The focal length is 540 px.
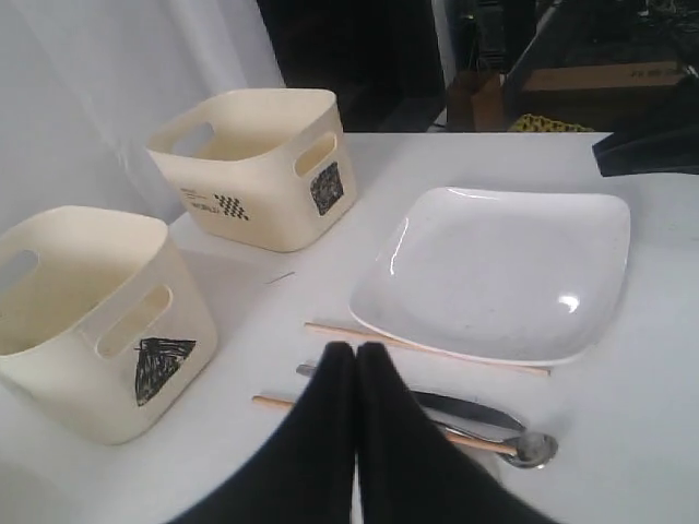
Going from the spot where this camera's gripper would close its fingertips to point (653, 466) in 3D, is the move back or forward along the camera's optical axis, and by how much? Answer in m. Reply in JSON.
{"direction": "forward", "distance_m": 0.235}

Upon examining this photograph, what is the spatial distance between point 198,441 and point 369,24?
224.2cm

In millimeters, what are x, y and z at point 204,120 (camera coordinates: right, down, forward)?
(-198, -163, 750)

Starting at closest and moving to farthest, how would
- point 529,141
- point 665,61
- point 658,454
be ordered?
point 658,454 → point 529,141 → point 665,61

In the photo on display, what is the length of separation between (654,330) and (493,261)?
0.519 feet

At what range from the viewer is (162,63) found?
2.615ft

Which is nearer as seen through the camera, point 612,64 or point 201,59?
point 201,59

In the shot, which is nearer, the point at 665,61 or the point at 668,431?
the point at 668,431

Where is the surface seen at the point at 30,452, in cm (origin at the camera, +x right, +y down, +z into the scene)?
(-30.3, 20.5, 51.7)

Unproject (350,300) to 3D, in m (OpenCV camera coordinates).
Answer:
(0.002, 0.062, 0.528)

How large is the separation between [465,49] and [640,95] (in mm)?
922

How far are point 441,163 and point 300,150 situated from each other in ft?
0.795

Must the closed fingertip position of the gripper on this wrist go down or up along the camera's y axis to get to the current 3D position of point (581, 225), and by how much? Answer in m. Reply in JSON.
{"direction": "up", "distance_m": 0.045}

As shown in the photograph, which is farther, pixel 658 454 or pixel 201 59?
pixel 201 59

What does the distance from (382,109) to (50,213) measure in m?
2.134

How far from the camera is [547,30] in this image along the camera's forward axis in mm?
3186

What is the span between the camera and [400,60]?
2.555m

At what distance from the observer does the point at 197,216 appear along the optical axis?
2.350ft

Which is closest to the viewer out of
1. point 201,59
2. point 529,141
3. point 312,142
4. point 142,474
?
point 142,474

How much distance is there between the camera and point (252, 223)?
25.47 inches

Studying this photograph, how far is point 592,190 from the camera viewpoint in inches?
24.27

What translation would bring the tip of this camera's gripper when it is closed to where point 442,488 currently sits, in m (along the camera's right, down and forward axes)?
(0.010, -0.001, -0.054)

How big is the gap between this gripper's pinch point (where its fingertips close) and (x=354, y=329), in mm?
416

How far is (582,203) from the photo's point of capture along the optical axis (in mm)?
574

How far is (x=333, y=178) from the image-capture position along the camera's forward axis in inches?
26.13

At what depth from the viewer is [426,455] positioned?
74 millimetres

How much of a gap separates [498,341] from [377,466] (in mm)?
420
